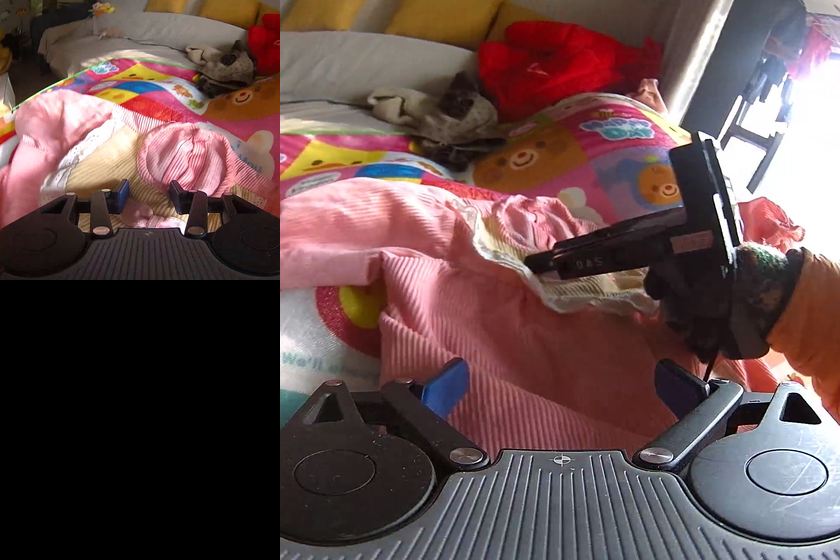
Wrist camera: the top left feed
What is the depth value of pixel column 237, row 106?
~29.0 cm
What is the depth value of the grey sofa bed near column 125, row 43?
~111.8 cm
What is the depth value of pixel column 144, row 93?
~30.4 cm
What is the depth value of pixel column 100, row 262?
~3.9 cm
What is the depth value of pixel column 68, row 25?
~149.9 cm
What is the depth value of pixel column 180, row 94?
~37.8 cm
